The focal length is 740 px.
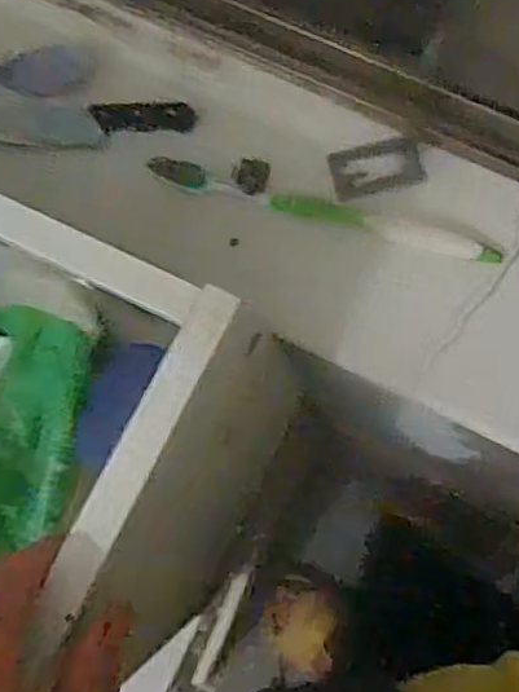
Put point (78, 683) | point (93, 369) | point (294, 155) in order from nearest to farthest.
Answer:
1. point (78, 683)
2. point (93, 369)
3. point (294, 155)

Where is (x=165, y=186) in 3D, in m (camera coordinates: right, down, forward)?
(-0.048, -0.082, 0.381)

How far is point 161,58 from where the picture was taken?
399 mm

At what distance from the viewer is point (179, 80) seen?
39.7 centimetres

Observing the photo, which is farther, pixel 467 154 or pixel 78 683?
pixel 467 154

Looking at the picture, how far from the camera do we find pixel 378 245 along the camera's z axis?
1.221ft

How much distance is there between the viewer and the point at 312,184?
0.38m

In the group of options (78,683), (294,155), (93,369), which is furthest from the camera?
(294,155)

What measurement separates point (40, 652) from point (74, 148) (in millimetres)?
236

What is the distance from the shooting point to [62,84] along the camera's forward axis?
0.40 metres

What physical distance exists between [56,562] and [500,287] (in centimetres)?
23.0

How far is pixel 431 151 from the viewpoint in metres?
0.37

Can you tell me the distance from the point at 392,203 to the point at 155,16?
17.3cm

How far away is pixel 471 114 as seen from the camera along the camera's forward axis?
0.36m

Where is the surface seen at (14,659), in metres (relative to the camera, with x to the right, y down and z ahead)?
(-0.075, 0.097, 0.268)

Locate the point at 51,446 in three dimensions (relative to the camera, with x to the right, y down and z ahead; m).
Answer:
(-0.088, 0.041, 0.351)

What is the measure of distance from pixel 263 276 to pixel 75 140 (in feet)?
0.40

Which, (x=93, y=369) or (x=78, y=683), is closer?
(x=78, y=683)

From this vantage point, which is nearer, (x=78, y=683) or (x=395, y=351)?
(x=78, y=683)

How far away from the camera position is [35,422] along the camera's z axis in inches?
13.95

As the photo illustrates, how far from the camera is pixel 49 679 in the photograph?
0.891ft

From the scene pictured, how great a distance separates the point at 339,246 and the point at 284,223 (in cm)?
3.1
